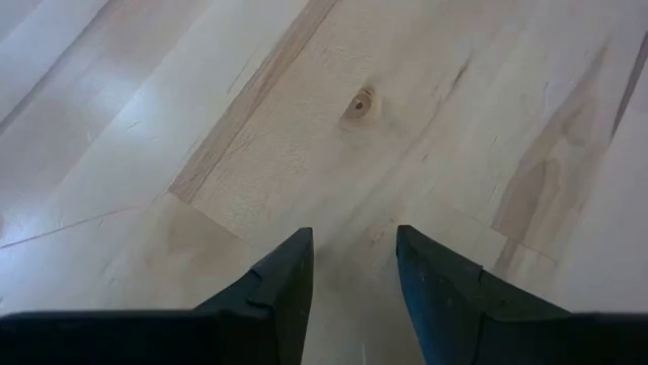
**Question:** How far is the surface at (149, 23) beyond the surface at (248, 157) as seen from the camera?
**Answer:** Behind the surface at (248, 157), at a greater camera distance, sits the surface at (149, 23), by 2.7 cm.

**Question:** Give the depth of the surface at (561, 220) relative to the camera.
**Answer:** The estimated depth of the surface at (561, 220) from the camera is 10.7 cm.

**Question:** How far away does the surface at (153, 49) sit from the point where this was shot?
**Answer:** The camera is separated from the surface at (153, 49) by 15.0 cm.

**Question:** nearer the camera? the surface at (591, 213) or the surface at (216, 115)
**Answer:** Comparing the surface at (591, 213) with the surface at (216, 115), the nearer to the camera is the surface at (591, 213).

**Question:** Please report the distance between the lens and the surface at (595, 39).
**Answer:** In this image, the depth of the surface at (595, 39) is roughly 12.4 cm.

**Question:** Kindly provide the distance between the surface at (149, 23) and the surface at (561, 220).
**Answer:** In the real scene, the surface at (149, 23) and the surface at (561, 220) are separated by 19.1 cm, point to point.

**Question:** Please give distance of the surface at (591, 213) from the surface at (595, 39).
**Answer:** The distance separating the surface at (591, 213) and the surface at (595, 39) is roughly 6.9 cm.

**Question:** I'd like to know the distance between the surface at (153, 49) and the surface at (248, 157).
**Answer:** The direct distance between the surface at (153, 49) and the surface at (248, 157) works out to 7.5 cm.

